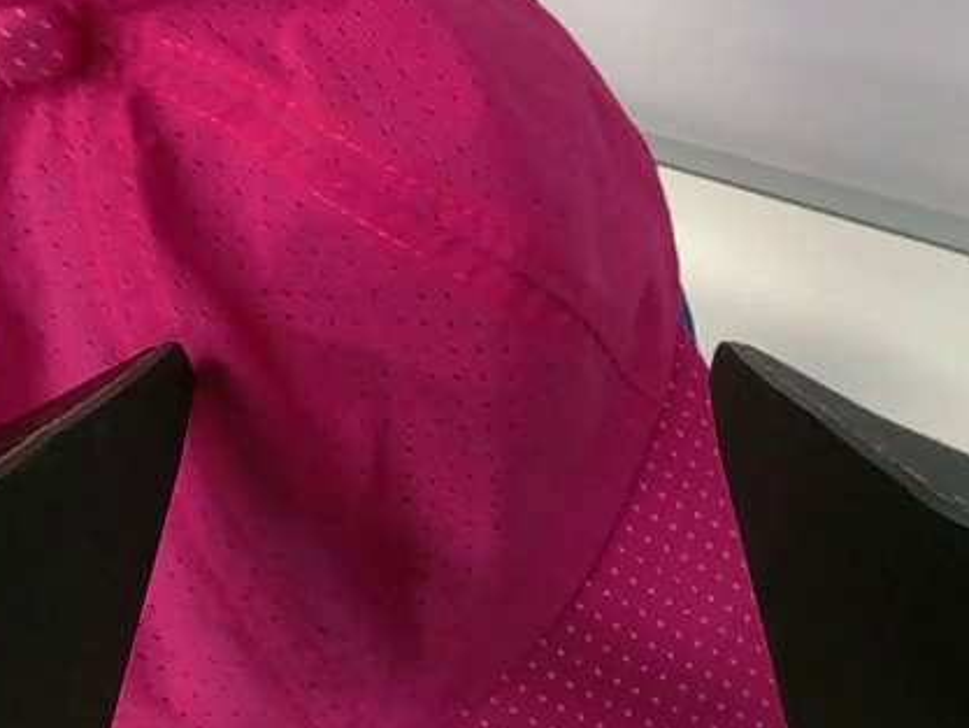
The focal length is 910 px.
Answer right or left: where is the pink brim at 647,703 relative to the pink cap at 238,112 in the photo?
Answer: right
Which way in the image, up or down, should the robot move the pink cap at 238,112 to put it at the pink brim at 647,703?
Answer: down
